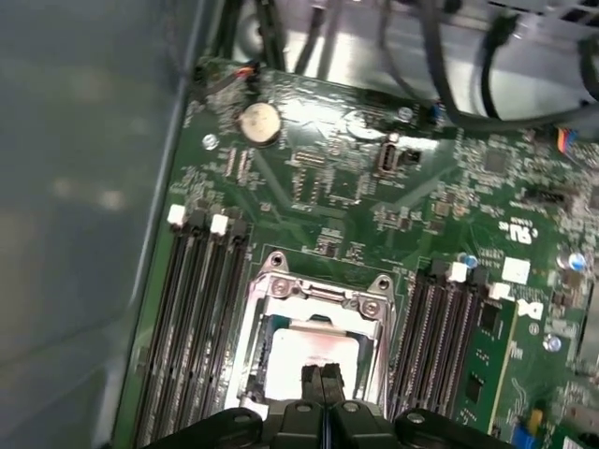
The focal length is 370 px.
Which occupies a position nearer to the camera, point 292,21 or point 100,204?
point 100,204

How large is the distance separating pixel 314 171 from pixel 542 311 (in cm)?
14.2

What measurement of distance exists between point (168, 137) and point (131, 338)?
0.106 m

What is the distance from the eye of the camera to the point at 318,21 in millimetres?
211

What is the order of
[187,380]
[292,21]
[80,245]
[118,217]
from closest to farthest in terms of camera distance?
1. [80,245]
2. [118,217]
3. [187,380]
4. [292,21]

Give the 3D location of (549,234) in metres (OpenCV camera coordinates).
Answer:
(0.134, 0.002, 0.196)

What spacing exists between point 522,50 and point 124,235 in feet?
0.772

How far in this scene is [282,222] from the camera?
0.195 metres

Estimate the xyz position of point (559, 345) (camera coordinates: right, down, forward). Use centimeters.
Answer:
(13.7, 6.1, 19.3)

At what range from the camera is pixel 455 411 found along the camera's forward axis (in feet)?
0.619

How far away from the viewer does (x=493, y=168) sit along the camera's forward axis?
0.196 metres

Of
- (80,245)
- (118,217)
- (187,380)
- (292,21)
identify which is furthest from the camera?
(292,21)

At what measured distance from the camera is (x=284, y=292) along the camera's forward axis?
0.188 meters

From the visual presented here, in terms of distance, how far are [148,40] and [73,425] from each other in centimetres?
16.4

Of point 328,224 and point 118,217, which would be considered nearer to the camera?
point 118,217

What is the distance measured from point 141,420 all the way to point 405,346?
0.470ft

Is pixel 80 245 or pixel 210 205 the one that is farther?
pixel 210 205

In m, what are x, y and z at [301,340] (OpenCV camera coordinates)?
(0.002, 0.055, 0.186)

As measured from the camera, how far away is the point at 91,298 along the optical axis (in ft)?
0.479

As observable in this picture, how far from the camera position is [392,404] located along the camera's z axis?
192 millimetres

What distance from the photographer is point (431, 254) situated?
7.70 inches

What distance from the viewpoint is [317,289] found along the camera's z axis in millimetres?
189
